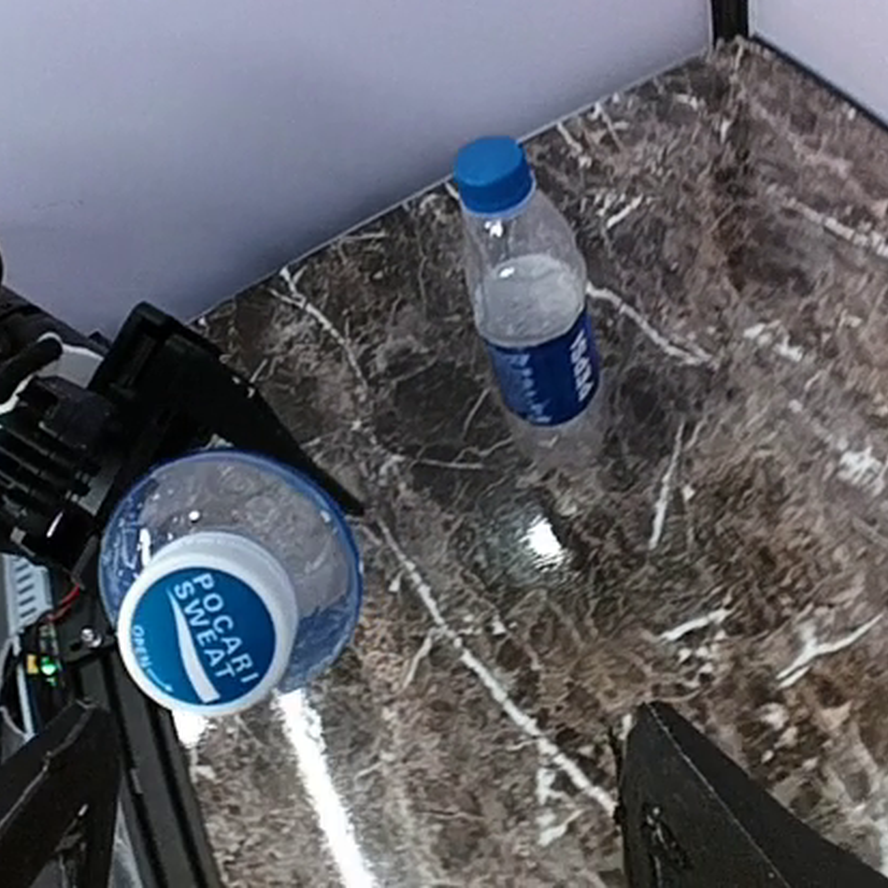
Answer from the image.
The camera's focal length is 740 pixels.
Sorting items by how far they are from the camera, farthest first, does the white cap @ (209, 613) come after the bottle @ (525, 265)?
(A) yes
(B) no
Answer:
A
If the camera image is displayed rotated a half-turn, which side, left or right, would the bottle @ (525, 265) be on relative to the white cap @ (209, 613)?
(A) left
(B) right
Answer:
A
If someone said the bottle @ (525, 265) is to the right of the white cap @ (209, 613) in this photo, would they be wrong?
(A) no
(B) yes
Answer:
A
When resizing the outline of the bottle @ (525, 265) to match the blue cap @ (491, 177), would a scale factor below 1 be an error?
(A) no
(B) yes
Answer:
A
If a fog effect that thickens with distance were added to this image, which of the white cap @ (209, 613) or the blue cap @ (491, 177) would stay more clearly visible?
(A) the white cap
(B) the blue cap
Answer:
A
